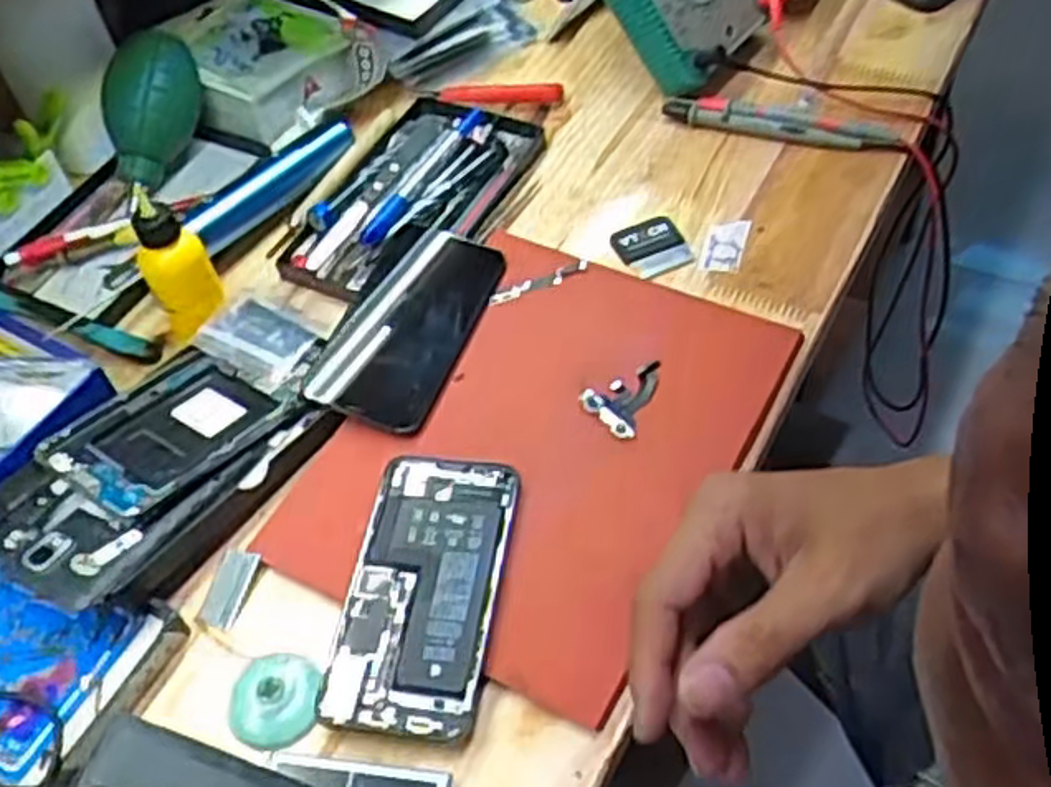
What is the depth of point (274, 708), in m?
0.467
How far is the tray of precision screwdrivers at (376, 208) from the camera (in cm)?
66.3
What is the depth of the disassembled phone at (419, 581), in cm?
49.6
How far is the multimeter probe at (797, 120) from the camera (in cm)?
68.0
